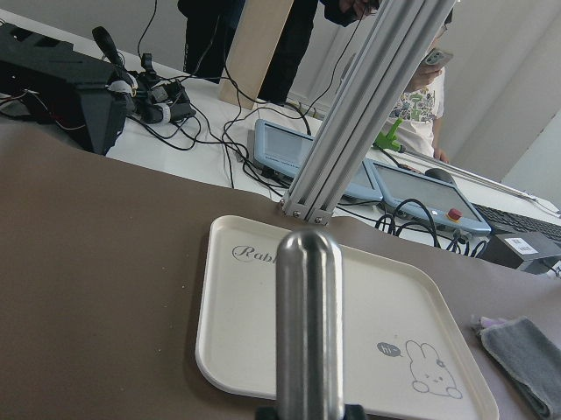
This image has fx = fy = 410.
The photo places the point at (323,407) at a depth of 4.2 inches.
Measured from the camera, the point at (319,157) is 19.7 inches away.
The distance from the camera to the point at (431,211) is 36.7 inches.
